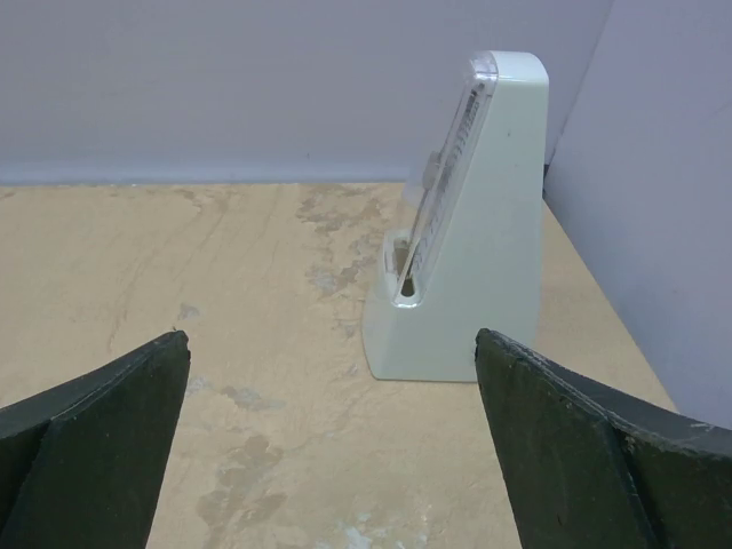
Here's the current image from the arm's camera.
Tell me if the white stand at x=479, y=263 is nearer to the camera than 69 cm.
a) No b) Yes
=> b) Yes
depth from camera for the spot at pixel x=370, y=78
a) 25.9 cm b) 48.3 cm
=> b) 48.3 cm
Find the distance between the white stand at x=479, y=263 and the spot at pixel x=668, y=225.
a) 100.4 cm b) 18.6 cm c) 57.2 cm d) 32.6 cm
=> b) 18.6 cm
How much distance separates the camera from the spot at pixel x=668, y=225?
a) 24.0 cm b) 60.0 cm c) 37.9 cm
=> c) 37.9 cm
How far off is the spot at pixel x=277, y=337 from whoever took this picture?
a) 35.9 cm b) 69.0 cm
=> a) 35.9 cm
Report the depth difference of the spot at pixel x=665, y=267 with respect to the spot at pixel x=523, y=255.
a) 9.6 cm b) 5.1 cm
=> a) 9.6 cm
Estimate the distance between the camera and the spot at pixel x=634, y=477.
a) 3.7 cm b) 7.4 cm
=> b) 7.4 cm
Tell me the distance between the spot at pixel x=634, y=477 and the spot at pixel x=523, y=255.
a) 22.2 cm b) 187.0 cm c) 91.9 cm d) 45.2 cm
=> a) 22.2 cm
